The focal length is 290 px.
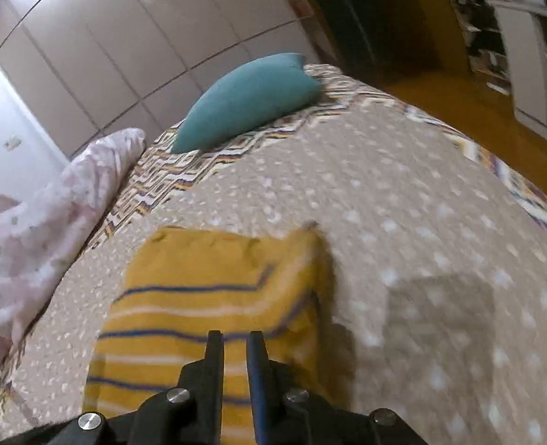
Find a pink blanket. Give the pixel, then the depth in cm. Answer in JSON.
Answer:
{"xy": [11, 269], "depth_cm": 47.1}

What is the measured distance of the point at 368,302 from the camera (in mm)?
212

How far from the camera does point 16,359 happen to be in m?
0.391

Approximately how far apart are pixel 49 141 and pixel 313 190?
8.165ft

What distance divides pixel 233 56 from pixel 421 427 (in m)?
2.128

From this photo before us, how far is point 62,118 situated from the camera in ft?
5.783

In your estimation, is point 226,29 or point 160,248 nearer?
point 160,248

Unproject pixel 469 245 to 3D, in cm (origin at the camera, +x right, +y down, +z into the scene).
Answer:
(16.9, 1.2, 20.3)

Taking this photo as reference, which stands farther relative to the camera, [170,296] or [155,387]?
[170,296]

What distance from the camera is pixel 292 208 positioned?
356 millimetres

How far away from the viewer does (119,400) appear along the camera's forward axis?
0.155 meters

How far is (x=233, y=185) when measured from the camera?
0.485 metres

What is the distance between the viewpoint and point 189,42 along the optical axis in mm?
1667

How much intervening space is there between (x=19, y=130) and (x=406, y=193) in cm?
253.0

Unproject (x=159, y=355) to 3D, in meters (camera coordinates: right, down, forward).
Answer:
(-0.079, 0.092, 0.173)

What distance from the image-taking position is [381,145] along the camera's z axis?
38.1cm

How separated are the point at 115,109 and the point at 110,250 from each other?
6.003 feet
